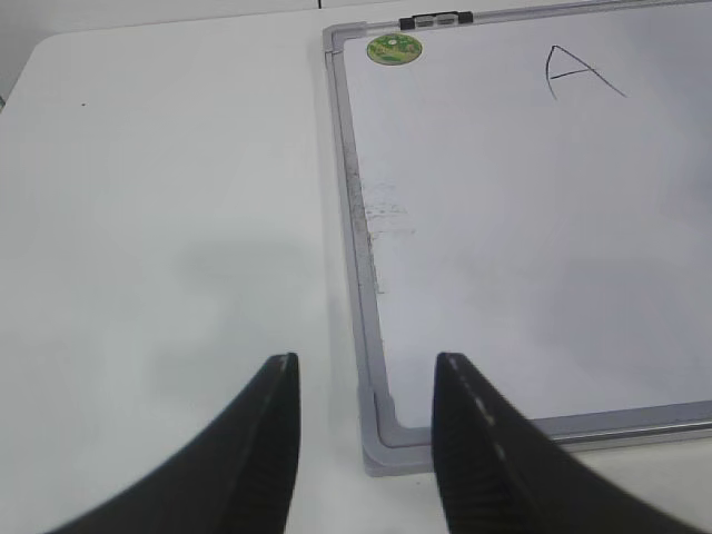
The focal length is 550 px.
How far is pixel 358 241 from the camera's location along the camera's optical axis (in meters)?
0.396

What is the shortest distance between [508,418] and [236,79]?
51.0 centimetres

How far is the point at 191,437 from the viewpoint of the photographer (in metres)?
0.320

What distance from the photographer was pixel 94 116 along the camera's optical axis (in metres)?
0.514

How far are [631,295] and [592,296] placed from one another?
0.080ft

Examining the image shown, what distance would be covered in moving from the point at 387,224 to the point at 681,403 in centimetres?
21.3

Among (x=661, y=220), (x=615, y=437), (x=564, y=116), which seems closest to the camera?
(x=615, y=437)

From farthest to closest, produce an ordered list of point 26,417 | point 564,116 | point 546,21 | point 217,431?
point 546,21 → point 564,116 → point 26,417 → point 217,431

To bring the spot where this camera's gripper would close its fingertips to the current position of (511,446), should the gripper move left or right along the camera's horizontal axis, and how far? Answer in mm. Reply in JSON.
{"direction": "right", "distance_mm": 20}

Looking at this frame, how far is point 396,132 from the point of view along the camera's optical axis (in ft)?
1.533

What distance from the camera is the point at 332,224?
41.6cm

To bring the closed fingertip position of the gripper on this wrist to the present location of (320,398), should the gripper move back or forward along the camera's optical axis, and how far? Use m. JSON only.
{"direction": "forward", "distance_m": 0.210}

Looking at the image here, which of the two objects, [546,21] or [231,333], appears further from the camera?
[546,21]

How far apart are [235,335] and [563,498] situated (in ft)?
1.028

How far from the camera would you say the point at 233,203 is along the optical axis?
43.6cm

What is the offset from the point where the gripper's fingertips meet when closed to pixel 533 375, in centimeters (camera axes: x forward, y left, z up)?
(20.4, -10.2, -4.3)

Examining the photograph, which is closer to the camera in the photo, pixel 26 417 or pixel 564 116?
pixel 26 417

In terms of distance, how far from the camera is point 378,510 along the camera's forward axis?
0.290 meters

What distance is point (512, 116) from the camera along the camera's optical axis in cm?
47.0

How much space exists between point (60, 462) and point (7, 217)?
22.1cm

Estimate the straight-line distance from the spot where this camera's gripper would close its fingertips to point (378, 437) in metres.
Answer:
0.195

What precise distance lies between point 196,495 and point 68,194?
447 mm

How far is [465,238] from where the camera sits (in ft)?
1.285

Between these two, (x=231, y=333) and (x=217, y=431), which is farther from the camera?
(x=231, y=333)

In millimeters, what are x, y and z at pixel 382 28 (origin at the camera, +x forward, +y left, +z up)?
(563, -27, 226)

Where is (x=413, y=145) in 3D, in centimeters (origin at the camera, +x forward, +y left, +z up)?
(45.6, -4.8, 8.6)

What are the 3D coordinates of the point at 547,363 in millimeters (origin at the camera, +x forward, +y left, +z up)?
(329, -115, -68)
